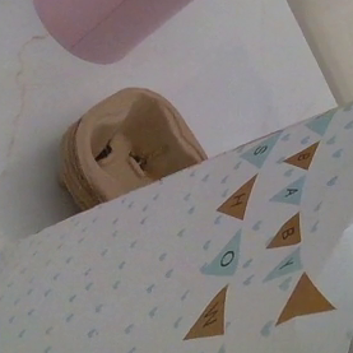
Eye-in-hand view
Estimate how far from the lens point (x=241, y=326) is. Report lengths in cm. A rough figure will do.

The camera sees point (x=241, y=326) at a depth of 12 centimetres.

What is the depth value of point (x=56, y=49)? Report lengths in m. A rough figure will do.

The camera sees point (x=56, y=49) at a depth of 0.41 metres.

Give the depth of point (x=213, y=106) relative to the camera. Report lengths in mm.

Point (x=213, y=106) is at a depth of 527 millimetres.

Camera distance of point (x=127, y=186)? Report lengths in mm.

The estimated depth of point (x=127, y=186) from the camera is 379 millimetres.

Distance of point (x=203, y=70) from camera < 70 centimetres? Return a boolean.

true

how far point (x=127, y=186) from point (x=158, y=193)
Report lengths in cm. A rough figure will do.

Measured point to point, point (x=127, y=186) and point (x=158, y=193) are 18 centimetres apart.

